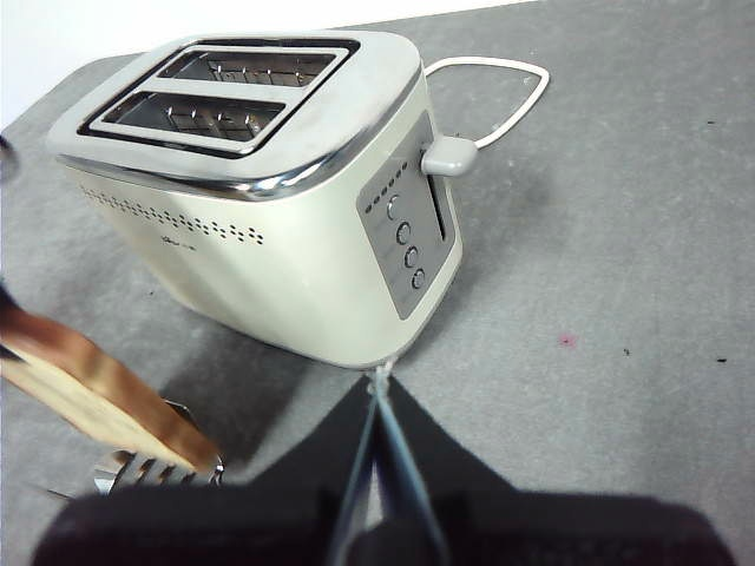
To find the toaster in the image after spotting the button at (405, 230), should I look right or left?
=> left
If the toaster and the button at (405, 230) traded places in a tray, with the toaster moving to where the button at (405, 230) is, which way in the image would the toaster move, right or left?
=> right
